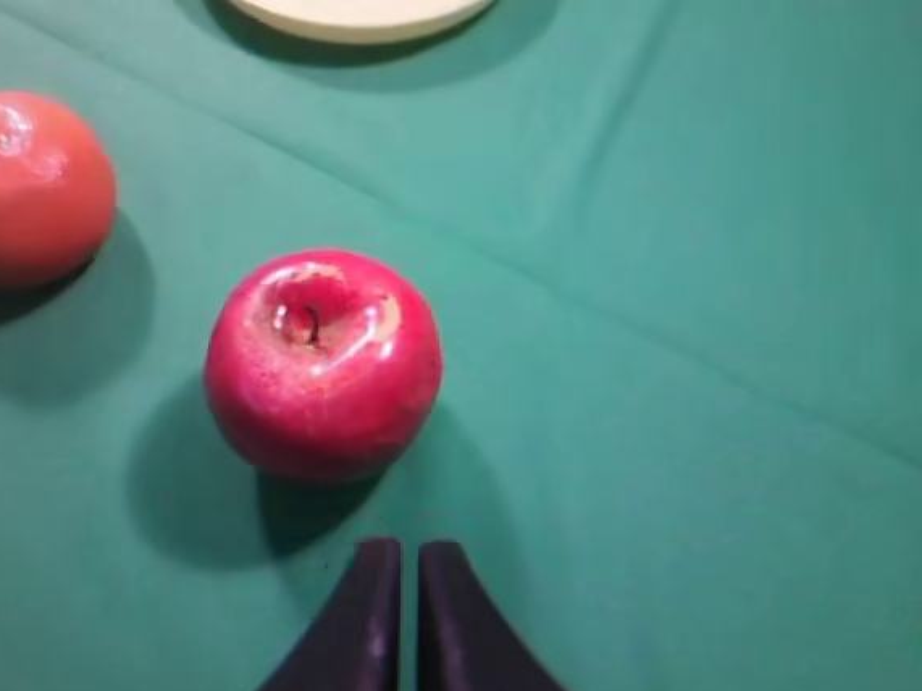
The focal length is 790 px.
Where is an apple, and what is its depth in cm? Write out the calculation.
Location: (325, 347)
Edge pixels: (286, 478), (360, 256)
Size in the image = √((360 - 286)² + (478 - 256)²) = 234 px
Actual size ≈ 7.4 cm
Distance from the camera = focal length × actual size / size in the image = 790 × 7.4 / 234 = 25.0 cm
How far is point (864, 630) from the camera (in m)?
0.276
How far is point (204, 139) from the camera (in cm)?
35.2
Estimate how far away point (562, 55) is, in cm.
37.7
